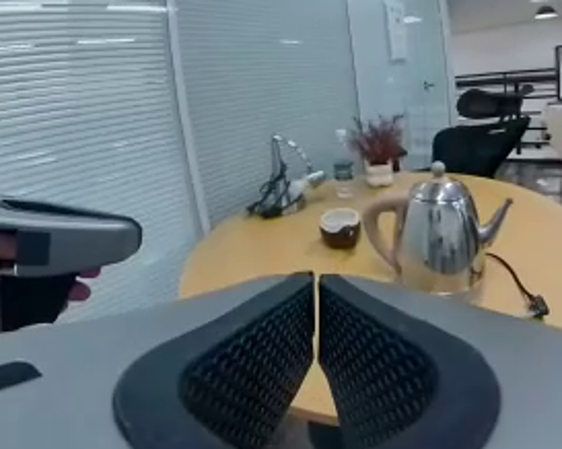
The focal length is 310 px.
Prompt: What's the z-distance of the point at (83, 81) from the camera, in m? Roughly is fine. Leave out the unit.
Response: 0.75

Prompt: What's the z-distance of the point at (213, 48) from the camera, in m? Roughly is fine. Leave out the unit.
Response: 0.98

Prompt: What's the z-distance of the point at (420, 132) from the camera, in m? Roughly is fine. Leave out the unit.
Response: 2.41

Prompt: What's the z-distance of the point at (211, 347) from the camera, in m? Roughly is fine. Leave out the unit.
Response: 0.08

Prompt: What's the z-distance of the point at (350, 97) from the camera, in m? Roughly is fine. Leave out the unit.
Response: 1.60

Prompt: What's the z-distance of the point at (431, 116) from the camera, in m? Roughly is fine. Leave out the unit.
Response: 2.54

